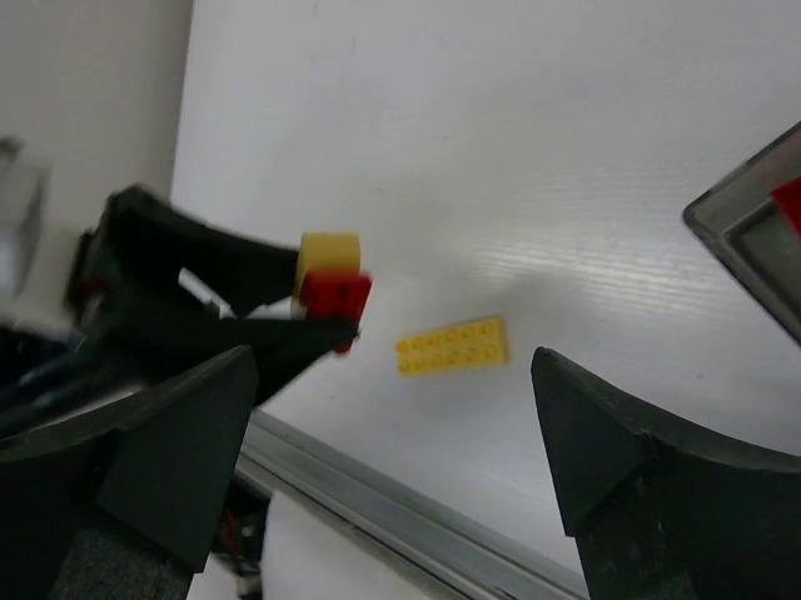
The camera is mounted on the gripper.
If this photo were mirrored horizontally, which would appear on the right, the red lego at (332, 294) or the yellow lego at (468, 344)?
a) the red lego b) the yellow lego
a)
If I crop the image to keep only what lies left of the gripper, will the yellow lego at (468, 344) still be in the crop?
a) no b) yes
a)
